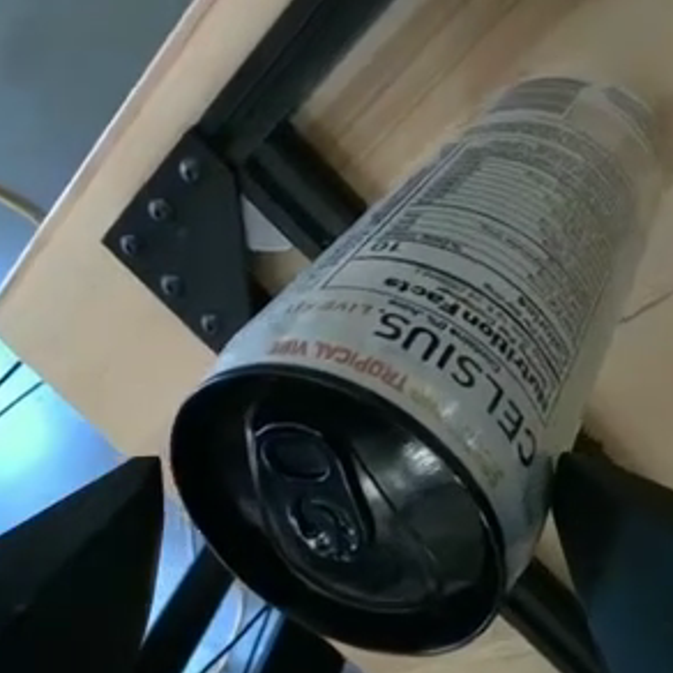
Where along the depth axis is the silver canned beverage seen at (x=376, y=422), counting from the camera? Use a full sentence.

From the viewpoint of this photo, the silver canned beverage seen at (x=376, y=422) is 9.4 cm away.

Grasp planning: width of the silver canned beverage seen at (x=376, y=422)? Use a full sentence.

Side to side, the width of the silver canned beverage seen at (x=376, y=422) is about 4.8 cm.

